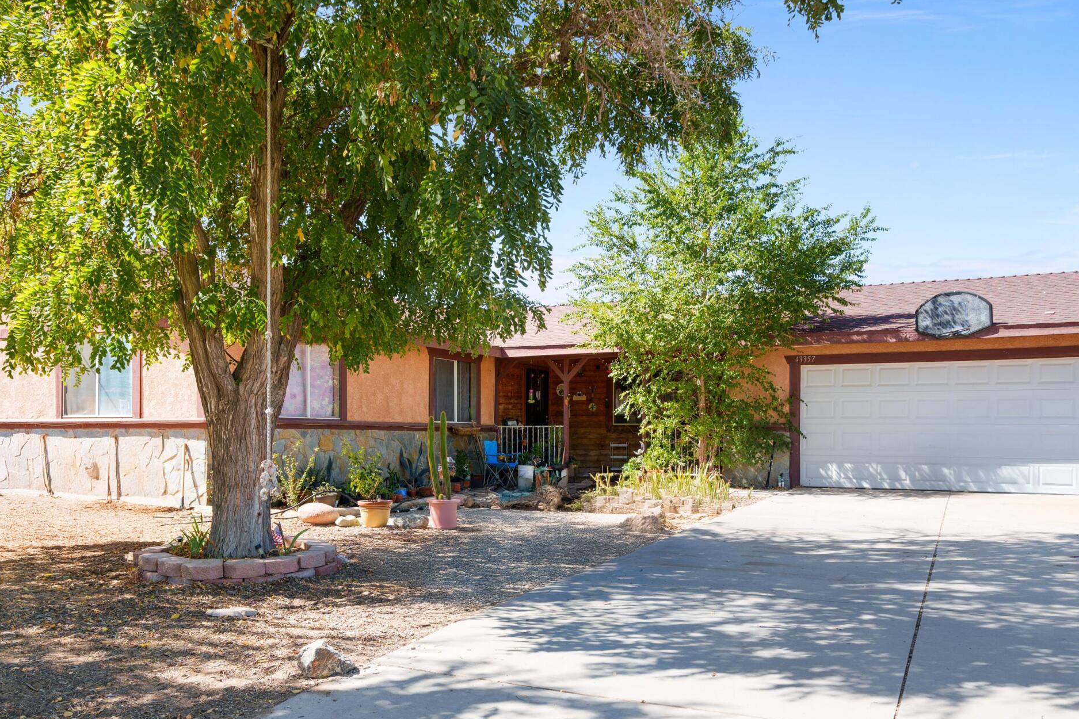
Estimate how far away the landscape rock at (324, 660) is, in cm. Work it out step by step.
Edge pixels: (300, 672), (356, 665)
True size ≈ 28.4 cm
Size in the image = √((356 − 300)² + (672 − 665)²) = 56 px
Focal length ≈ 920 px
Distance from the camera = focal length × true size / size in the image = 920 × 28.4 / 56 = 466.6 cm
